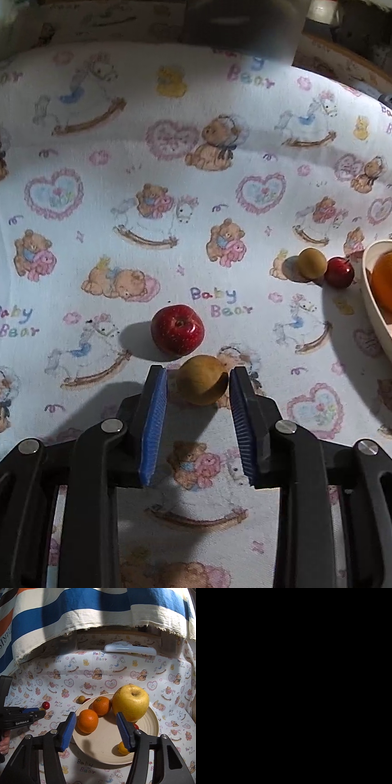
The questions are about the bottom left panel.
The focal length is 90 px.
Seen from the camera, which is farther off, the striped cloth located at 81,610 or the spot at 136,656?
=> the spot at 136,656
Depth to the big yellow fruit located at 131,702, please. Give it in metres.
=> 0.171 m
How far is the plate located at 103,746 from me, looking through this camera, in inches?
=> 6.1 in
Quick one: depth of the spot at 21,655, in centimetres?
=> 14.6 cm
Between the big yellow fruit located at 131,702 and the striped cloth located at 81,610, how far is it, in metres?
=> 0.212 m
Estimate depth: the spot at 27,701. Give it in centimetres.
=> 29.3 cm
